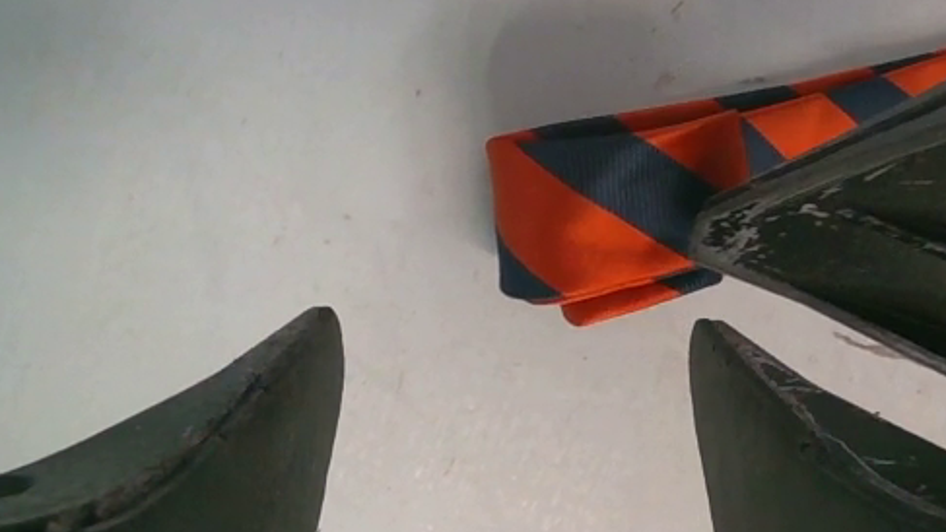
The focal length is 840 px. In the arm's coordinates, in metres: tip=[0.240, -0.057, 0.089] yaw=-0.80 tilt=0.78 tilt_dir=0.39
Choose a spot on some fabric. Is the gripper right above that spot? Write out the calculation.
Fabric: pixel (605, 179)
Going straight down, the gripper lands at: (404, 255)
Offset right in the image ≈ 0.041 m
Offset up in the image ≈ 0.023 m
Image right, in the arm's axes = (cos(yaw), sin(yaw)) = (cos(-0.80), sin(-0.80)) = (0.697, -0.717)
Image up, in the arm's axes = (-sin(yaw), cos(yaw)) = (0.717, 0.697)
Move = offset right * image right + offset up * image up = 0.041 * (0.697, -0.717) + 0.023 * (0.717, 0.697) = (0.045, -0.013) m
Goal = tip + move = (0.240, -0.057) + (0.045, -0.013) = (0.285, -0.070) m
Length of the move = sqrt(0.045^2 + (-0.013)^2) = 0.047 m
Lined up (within 0.02 m)? 0.047 >= 0.02, so no
